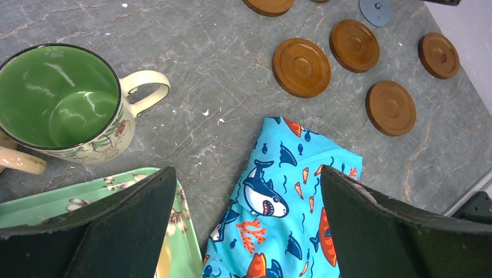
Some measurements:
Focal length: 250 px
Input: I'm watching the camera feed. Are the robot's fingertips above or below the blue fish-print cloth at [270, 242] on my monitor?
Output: The robot's fingertips appear above the blue fish-print cloth at [270, 242] in the photo.
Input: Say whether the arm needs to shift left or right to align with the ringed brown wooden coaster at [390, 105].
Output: Right, judging by the image.
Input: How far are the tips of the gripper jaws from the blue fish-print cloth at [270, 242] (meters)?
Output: About 0.216 meters.
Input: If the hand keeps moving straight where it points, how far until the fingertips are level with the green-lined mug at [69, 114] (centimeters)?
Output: 14.4 centimeters in the pointing direction.
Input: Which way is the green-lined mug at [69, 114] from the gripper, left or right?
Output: Left, as far as I can tell.
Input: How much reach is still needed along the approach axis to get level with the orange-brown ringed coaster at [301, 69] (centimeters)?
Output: The orange-brown ringed coaster at [301, 69]: 28.9 centimeters.
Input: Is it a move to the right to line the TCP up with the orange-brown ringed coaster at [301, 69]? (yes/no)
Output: yes
